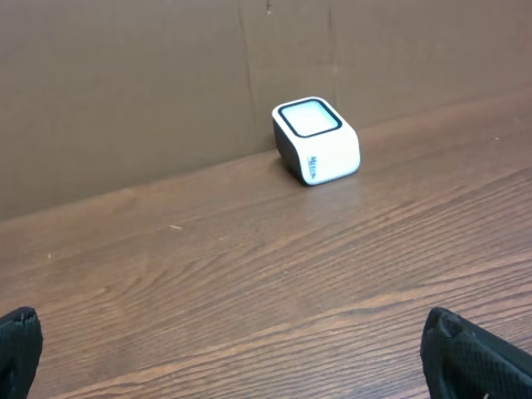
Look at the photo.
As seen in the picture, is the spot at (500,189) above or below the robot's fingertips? above
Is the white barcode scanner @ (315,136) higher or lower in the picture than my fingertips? higher
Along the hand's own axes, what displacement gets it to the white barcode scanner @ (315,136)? right: 12.0 cm / down: 6.6 cm / forward: 40.9 cm
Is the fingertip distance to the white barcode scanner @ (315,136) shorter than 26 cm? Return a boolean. false
